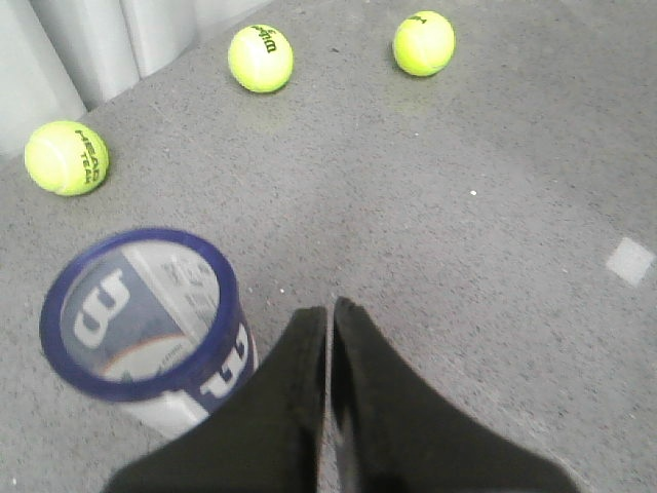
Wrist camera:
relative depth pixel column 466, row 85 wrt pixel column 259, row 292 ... 0.142 meters
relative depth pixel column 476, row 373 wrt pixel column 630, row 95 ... -0.176 meters
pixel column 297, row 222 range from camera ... 0.475 meters
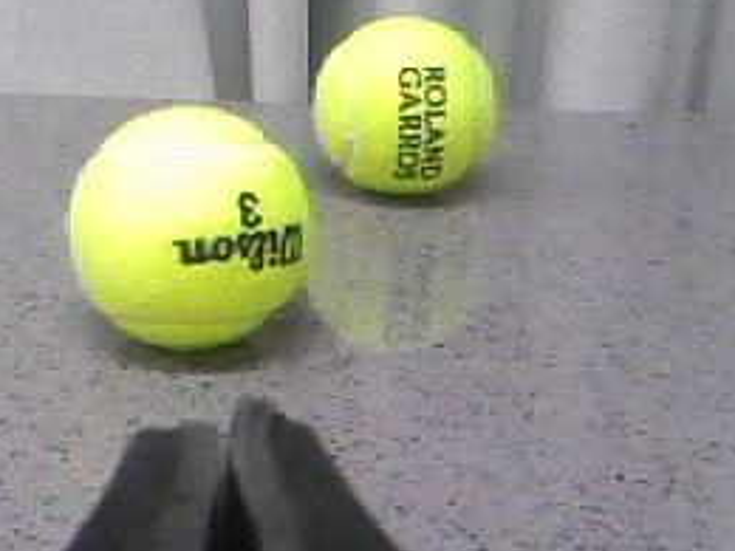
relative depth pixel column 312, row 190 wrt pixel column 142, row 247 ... 0.182 meters
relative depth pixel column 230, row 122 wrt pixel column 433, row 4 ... -0.265 meters
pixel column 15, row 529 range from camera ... 0.304 meters
